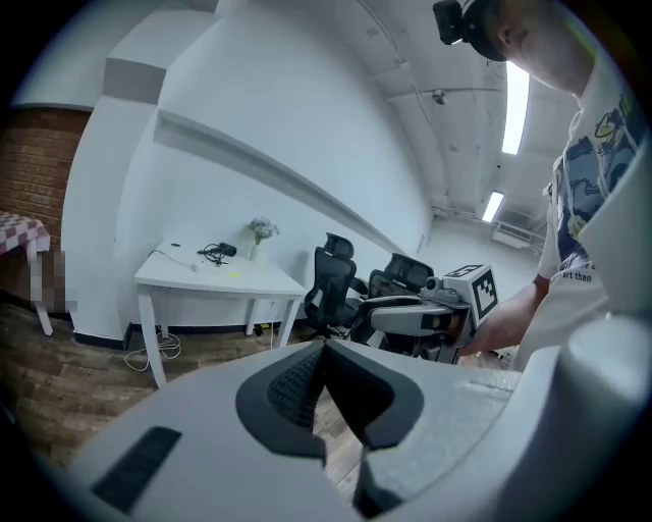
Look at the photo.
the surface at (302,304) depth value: 1.77 meters
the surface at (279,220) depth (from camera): 1.30 meters
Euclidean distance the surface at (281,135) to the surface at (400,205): 2.24 meters
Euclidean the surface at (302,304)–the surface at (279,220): 0.99 meters
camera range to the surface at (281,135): 0.92 meters
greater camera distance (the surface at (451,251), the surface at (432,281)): the surface at (451,251)
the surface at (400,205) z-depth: 2.45 meters
